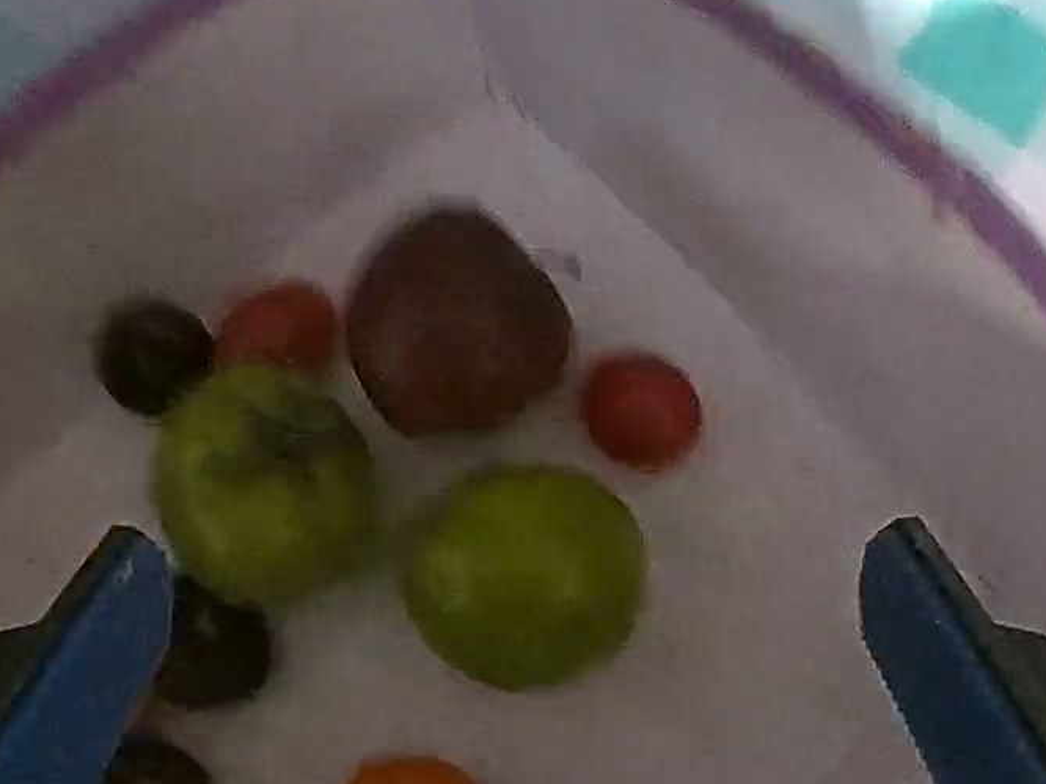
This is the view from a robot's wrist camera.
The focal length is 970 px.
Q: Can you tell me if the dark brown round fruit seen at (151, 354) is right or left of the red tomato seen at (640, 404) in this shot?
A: Left
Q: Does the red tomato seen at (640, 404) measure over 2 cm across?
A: Yep
